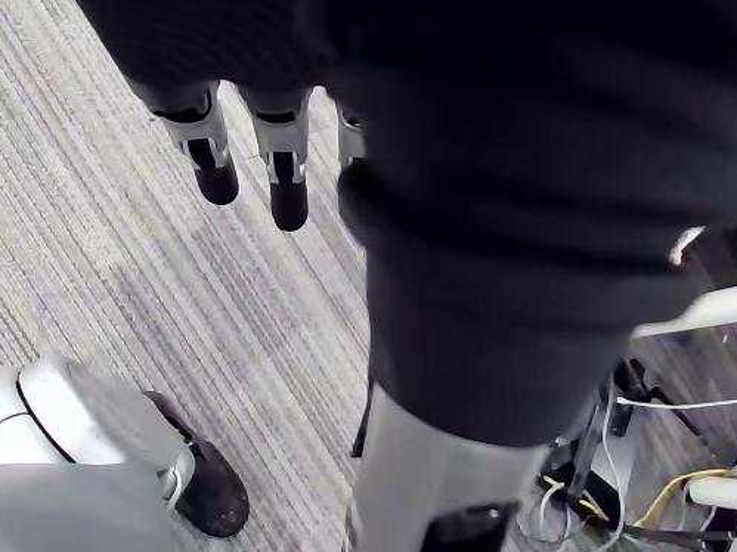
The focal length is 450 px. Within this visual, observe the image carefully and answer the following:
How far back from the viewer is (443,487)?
67mm

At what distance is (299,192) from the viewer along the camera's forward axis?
17.9cm

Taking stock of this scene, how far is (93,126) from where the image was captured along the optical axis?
535mm

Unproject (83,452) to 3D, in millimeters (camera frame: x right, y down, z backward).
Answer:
(-125, 78, -189)

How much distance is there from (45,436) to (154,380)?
1.099ft

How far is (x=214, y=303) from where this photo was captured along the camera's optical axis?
21.57 inches

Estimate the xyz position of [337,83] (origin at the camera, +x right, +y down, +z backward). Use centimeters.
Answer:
(-0.4, -2.4, -5.6)

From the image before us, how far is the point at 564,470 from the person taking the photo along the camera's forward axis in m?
0.696

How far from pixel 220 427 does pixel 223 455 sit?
1.24 inches

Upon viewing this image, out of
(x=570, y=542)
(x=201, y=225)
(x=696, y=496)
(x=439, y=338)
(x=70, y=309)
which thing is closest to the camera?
(x=439, y=338)

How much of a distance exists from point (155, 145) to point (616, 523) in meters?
0.872

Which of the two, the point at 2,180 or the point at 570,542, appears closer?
the point at 2,180

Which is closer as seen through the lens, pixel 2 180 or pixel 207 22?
pixel 207 22

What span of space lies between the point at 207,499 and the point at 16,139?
46.2 centimetres

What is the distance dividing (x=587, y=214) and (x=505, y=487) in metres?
0.043

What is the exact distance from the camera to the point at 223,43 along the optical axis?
7.1 cm

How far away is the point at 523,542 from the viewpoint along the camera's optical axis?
66.5cm

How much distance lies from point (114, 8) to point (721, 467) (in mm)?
1214

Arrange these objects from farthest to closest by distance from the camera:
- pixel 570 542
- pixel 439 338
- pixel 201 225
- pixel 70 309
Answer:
pixel 570 542 → pixel 201 225 → pixel 70 309 → pixel 439 338

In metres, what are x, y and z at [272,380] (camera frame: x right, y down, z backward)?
(-0.122, 0.132, -0.556)

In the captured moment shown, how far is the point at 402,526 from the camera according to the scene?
74 millimetres

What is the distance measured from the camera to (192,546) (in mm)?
472

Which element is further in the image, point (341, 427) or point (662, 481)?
point (662, 481)
